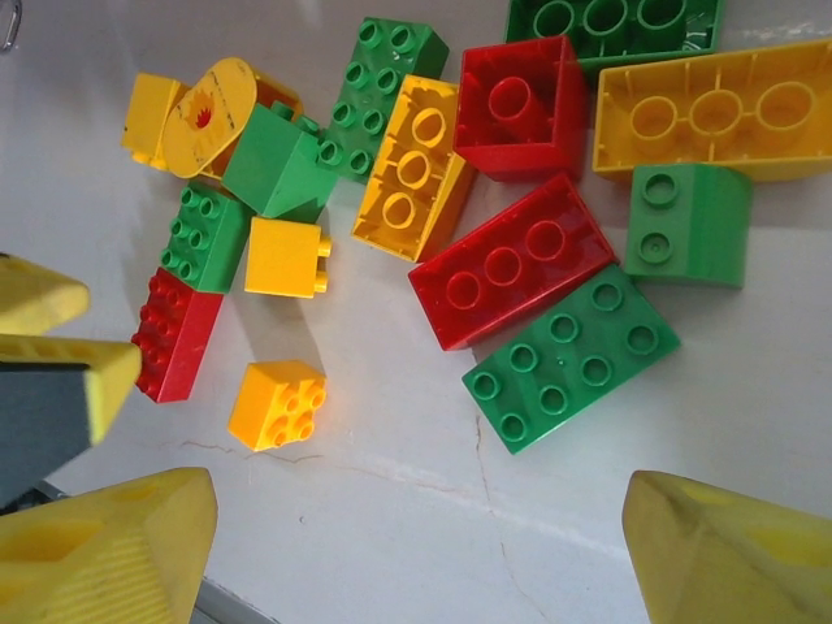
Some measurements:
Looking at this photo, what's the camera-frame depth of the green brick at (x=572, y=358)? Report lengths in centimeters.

16.1

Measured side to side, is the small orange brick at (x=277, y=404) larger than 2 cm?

Yes.

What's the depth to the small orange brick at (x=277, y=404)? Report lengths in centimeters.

20.7

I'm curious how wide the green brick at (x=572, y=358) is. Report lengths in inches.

1.2

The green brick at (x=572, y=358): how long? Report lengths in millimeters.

62

